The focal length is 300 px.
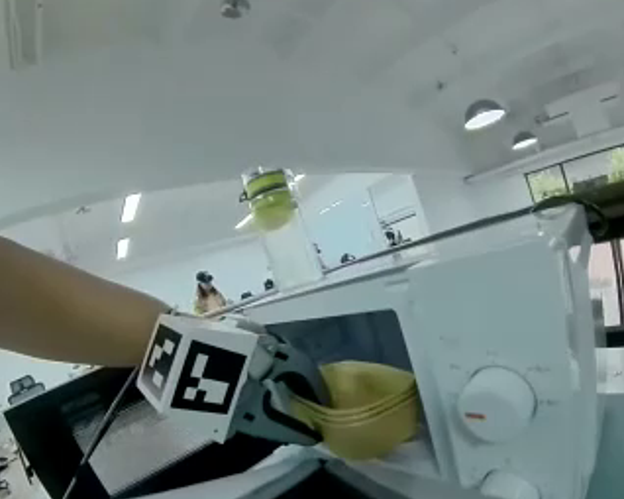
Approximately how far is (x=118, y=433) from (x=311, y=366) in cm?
29.0

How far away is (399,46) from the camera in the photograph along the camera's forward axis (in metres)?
3.477

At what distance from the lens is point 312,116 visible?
342.0 cm

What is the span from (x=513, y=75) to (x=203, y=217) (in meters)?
5.785

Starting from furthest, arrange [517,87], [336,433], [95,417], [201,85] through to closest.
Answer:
[517,87] → [201,85] → [95,417] → [336,433]

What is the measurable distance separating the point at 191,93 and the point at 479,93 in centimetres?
444.5

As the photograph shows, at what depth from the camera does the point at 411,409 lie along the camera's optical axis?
10.79 inches

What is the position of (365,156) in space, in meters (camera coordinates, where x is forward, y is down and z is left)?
(3.882, -1.239, -0.693)

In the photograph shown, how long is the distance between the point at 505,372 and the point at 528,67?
574.1 centimetres

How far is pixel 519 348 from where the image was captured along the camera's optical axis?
0.119m

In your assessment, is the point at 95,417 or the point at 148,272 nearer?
the point at 95,417

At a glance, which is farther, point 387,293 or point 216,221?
point 216,221

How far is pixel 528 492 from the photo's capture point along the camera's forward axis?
0.108 metres

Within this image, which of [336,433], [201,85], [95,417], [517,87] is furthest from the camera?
[517,87]

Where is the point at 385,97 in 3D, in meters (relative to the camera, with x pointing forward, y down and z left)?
(4.360, -2.352, -1.078)

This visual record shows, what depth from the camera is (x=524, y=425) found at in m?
0.109

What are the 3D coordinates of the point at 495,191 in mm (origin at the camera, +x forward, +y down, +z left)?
(5842, -1388, -3913)

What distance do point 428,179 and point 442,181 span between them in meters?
0.462

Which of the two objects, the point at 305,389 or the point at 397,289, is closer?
the point at 397,289

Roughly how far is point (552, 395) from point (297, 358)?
22.1 centimetres

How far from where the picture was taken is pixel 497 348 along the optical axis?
0.128m

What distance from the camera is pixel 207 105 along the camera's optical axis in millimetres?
2646

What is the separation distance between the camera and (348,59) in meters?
3.624
